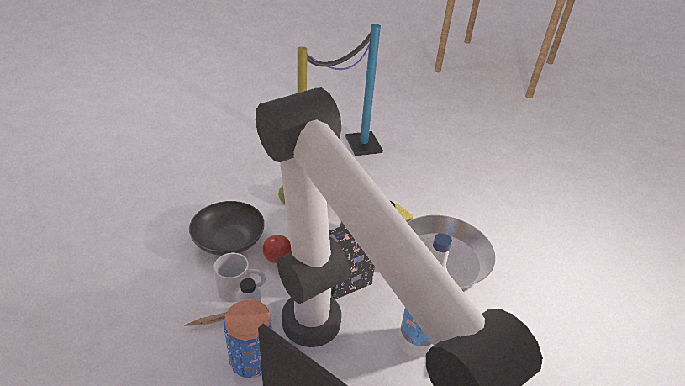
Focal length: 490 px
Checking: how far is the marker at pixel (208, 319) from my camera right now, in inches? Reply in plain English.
The camera is 40.4 in from the marker at pixel (208, 319).
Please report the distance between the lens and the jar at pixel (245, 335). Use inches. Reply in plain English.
Estimated at 33.8 in.
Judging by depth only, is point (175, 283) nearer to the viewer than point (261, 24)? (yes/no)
yes
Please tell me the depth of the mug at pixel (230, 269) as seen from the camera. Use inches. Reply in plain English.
I'd estimate 43.9 in.
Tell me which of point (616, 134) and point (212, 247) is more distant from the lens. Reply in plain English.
Probably point (616, 134).
